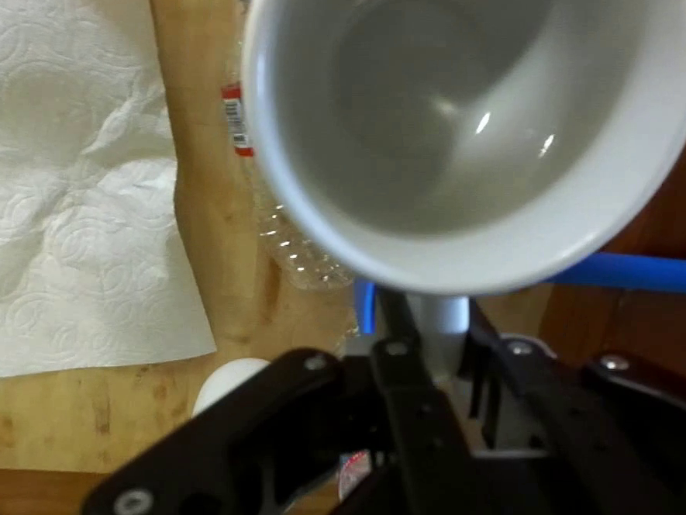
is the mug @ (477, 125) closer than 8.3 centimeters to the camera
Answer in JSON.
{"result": false}

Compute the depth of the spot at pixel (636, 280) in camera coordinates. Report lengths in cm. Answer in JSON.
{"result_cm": 24.5}

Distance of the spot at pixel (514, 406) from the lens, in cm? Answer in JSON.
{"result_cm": 11.1}

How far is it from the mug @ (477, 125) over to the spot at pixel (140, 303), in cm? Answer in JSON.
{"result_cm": 29.2}

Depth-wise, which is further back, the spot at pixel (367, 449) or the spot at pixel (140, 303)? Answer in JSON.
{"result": "spot at pixel (140, 303)"}

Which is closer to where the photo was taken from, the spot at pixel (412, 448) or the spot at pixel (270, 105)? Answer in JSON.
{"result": "spot at pixel (412, 448)"}

